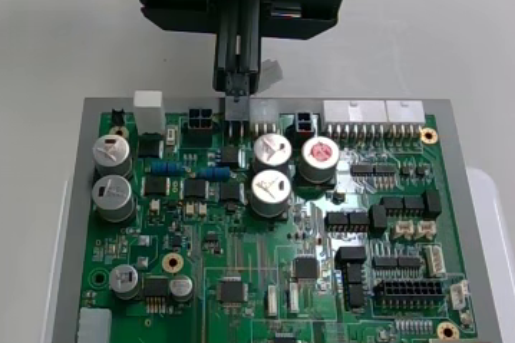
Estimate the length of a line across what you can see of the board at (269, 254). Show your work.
Physical span ≈ 17.1 cm
Edges: (85, 253), (462, 256)
Span in pixels = √((462 − 85)² + (256 − 253)²) = 377 px
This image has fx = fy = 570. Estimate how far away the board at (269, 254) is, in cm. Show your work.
Distance from the camera = focal length × physical span ÷ span in pixels = 570 × 17.1 ÷ 377 = 25.9 cm
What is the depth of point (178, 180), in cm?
27.5
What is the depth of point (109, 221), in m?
0.266
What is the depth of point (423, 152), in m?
0.278
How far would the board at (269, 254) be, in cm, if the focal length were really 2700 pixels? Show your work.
Distance from the camera = focal length × physical span ÷ span in pixels = 2700 × 17.1 ÷ 377 = 122.5 cm
